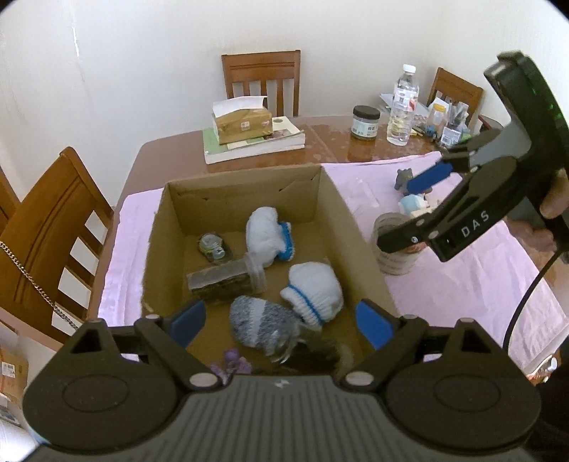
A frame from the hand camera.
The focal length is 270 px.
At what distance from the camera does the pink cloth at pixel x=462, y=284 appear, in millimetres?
Approximately 338mm

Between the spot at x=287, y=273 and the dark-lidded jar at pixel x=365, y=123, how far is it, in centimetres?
Approximately 46.7cm

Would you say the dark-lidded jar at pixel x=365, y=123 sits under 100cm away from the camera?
Yes

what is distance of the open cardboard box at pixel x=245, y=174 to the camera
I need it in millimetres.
Approximately 344mm

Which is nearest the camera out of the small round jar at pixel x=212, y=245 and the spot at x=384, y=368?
The spot at x=384, y=368

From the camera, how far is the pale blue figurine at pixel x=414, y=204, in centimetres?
Approximately 40.2cm

